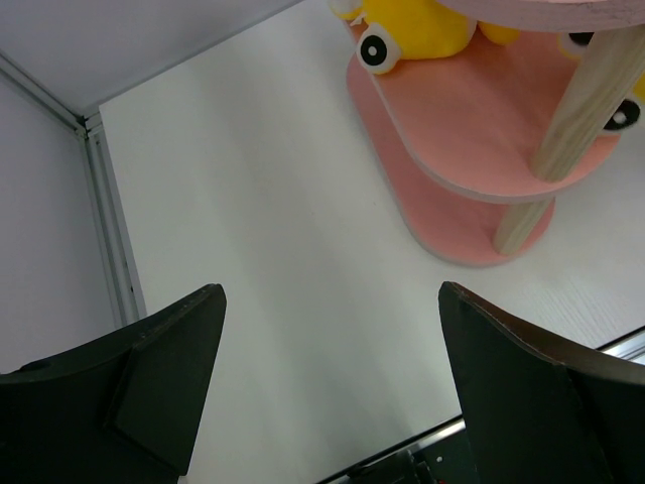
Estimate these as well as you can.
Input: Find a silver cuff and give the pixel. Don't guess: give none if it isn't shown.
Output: none
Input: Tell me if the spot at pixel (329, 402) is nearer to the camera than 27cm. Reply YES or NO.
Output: NO
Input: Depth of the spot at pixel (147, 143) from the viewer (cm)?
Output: It's roughly 65.9cm from the lens.
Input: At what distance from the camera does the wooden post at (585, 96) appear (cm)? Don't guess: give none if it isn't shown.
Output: It's about 22.0cm away.
